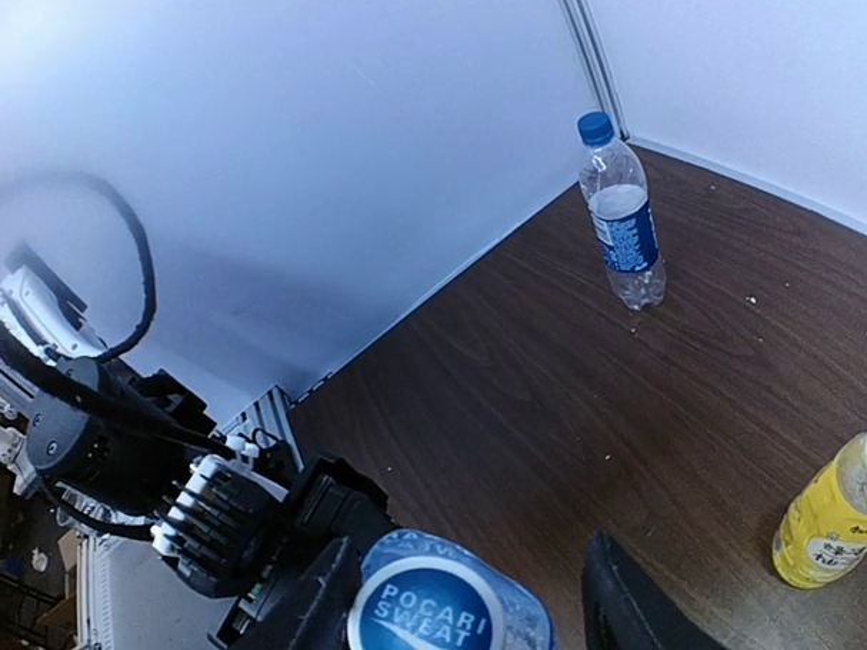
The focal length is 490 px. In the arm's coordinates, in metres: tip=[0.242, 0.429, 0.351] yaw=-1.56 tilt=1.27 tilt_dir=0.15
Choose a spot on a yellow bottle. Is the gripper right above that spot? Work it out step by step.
Yellow bottle: at (854, 499)
Spot straight below the gripper: (528, 596)
Offset right in the image ≈ 0.138 m
Offset up in the image ≈ 0.030 m
Image right, in the arm's axes = (cos(yaw), sin(yaw)) = (cos(-1.56), sin(-1.56)) = (0.011, -1.000)
Image up, in the arm's axes = (-sin(yaw), cos(yaw)) = (1.000, 0.011)
Move = offset right × image right + offset up × image up = 0.138 × (0.011, -1.000) + 0.030 × (1.000, 0.011) = (0.032, -0.138) m
New position = tip + move = (0.242, 0.429) + (0.032, -0.138) = (0.274, 0.291) m
Length of the move = √(0.032² + (-0.138)²) = 0.142 m
Lined up (within 0.02 m)? 0.142 ≥ 0.02, so no
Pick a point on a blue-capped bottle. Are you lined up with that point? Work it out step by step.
Blue-capped bottle: at (614, 182)
Spot straight below the gripper: (528, 596)
Offset right in the image ≈ 0.082 m
Offset up in the image ≈ 0.347 m
Image right, in the arm's axes = (cos(yaw), sin(yaw)) = (cos(-1.56), sin(-1.56)) = (0.011, -1.000)
Image up, in the arm's axes = (-sin(yaw), cos(yaw)) = (1.000, 0.011)
Move = offset right × image right + offset up × image up = 0.082 × (0.011, -1.000) + 0.347 × (1.000, 0.011) = (0.348, -0.078) m
New position = tip + move = (0.242, 0.429) + (0.348, -0.078) = (0.590, 0.351) m
Length of the move = √(0.348² + (-0.078)²) = 0.357 m
Lined up (within 0.02 m)? 0.357 ≥ 0.02, so no
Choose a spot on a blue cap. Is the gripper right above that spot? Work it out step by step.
Blue cap: at (594, 127)
Spot straight below the gripper: (528, 596)
Offset right in the image ≈ 0.081 m
Offset up in the image ≈ 0.353 m
Image right, in the arm's axes = (cos(yaw), sin(yaw)) = (cos(-1.56), sin(-1.56)) = (0.011, -1.000)
Image up, in the arm's axes = (-sin(yaw), cos(yaw)) = (1.000, 0.011)
Move = offset right × image right + offset up × image up = 0.081 × (0.011, -1.000) + 0.353 × (1.000, 0.011) = (0.354, -0.077) m
New position = tip + move = (0.242, 0.429) + (0.354, -0.077) = (0.596, 0.352) m
Length of the move = √(0.354² + (-0.077)²) = 0.362 m
Lined up (within 0.02 m)? 0.362 ≥ 0.02, so no
